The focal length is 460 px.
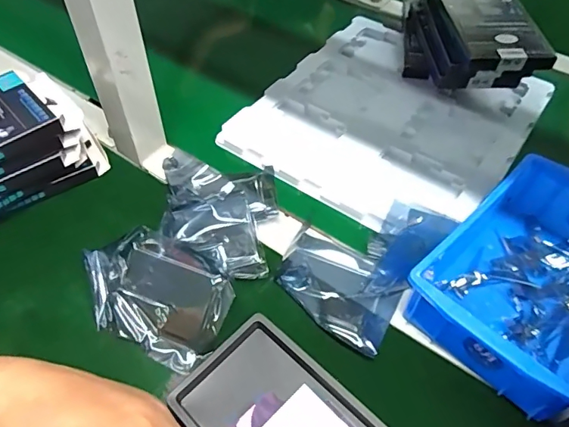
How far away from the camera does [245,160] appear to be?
50.2cm

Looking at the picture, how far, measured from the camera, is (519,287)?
1.316ft

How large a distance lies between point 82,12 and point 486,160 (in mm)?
962

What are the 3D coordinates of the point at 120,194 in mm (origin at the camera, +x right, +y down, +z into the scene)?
(-167, -19, 465)

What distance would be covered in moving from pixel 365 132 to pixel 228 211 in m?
0.195

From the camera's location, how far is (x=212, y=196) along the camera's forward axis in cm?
42.8

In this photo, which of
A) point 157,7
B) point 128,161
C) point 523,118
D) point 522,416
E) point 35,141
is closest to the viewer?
point 522,416

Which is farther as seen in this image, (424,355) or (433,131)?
(433,131)

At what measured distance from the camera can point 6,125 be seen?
397mm

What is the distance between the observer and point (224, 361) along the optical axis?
338 millimetres

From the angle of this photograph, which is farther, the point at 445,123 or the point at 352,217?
the point at 445,123

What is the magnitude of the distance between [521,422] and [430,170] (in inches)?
9.94

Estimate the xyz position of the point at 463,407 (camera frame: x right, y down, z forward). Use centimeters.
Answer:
(13.1, 14.3, 34.7)

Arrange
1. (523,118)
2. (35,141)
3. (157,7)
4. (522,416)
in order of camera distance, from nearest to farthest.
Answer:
(522,416) < (35,141) < (523,118) < (157,7)

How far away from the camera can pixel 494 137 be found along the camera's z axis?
1.707 ft

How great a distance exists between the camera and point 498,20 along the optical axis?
551 millimetres

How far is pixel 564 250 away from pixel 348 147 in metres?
0.228

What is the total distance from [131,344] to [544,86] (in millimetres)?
555

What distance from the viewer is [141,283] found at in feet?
1.288

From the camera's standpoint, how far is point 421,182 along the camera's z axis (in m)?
0.492

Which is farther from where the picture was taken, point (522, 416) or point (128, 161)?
point (128, 161)

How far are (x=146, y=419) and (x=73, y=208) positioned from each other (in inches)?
11.48

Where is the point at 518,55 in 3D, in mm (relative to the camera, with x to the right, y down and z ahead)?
(249, -168, 505)
